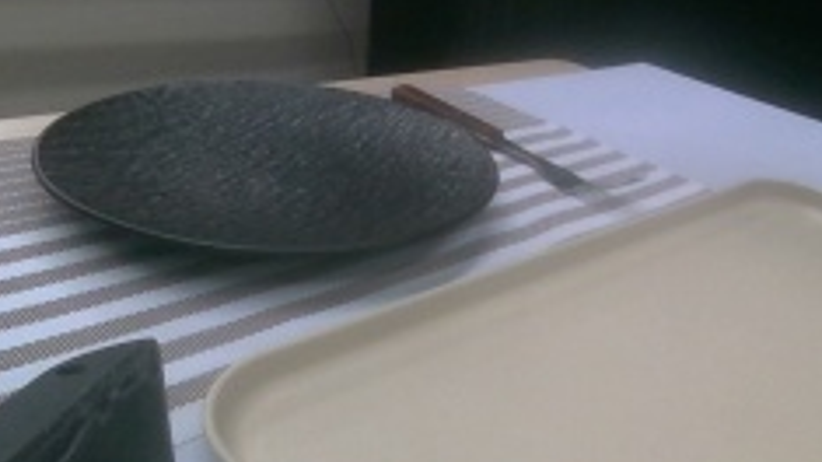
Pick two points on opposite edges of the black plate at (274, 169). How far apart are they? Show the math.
Physical span: about 20.4 cm
Edges: (36, 166), (494, 166)
Span in pixels = 494 - 36 = 458 px
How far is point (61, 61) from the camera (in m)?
1.419
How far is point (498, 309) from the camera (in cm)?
30.0
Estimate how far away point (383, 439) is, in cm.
23.0
